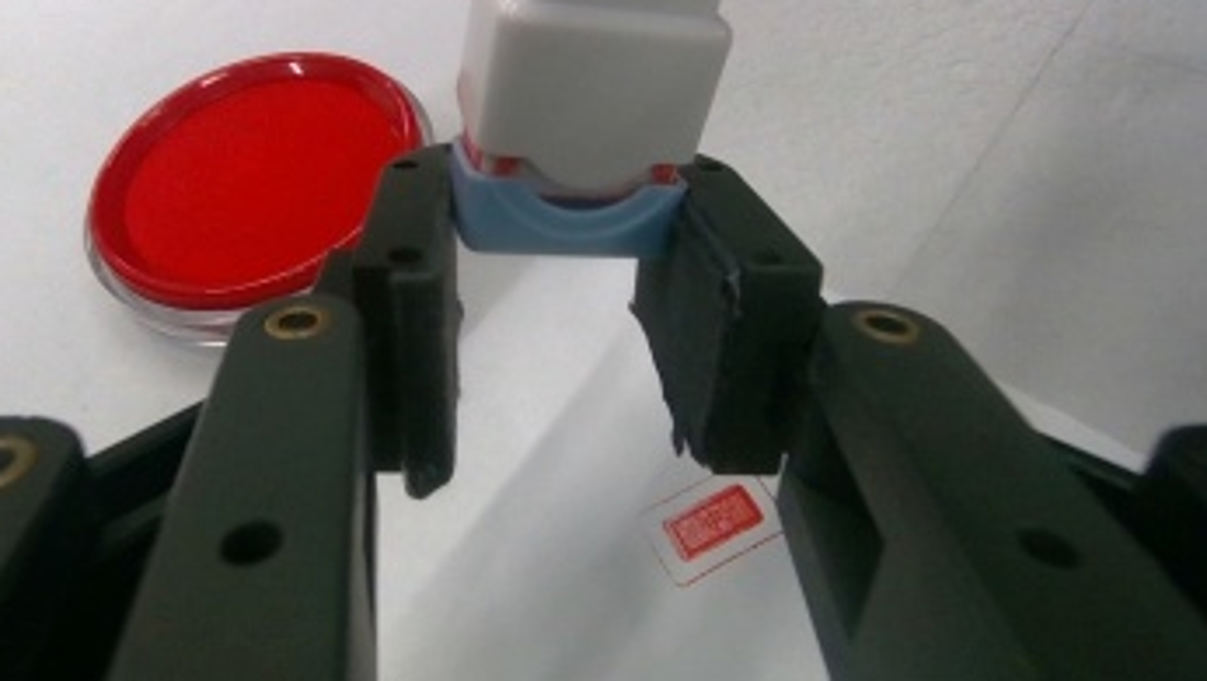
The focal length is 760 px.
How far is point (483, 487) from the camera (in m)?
0.134
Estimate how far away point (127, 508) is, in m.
0.069
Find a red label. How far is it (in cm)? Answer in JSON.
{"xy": [723, 518], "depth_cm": 12.6}
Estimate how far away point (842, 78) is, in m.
0.184
